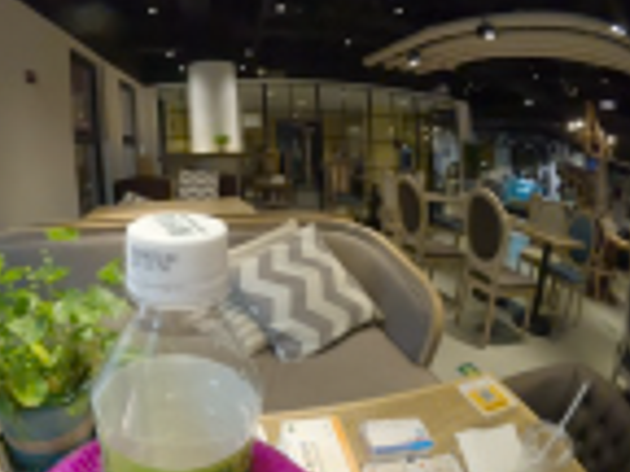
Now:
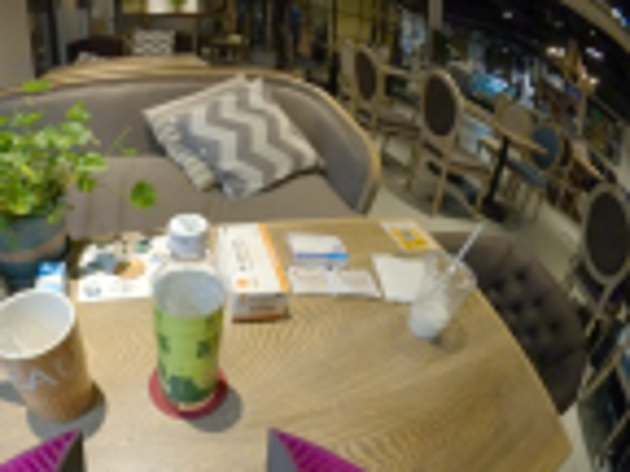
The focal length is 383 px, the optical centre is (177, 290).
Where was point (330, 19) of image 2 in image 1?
[366, 150]
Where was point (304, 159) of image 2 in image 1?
[361, 313]
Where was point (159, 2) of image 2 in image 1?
[203, 141]
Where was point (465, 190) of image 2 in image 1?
[512, 311]
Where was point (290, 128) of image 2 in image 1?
[347, 279]
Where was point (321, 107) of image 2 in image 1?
[377, 251]
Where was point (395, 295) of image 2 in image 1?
out of view
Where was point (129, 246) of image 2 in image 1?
hidden
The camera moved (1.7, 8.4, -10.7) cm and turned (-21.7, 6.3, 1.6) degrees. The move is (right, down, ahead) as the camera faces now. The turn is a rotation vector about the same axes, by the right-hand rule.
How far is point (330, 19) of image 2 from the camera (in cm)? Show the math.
Same point in image 1: (366, 150)
Lens distortion: too large to triangulate
Depth by eye ≈ 437.4 cm
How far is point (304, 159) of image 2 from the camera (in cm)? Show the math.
Same point in image 1: (361, 313)
Lens distortion: too large to triangulate
Depth by eye ≈ 125.2 cm
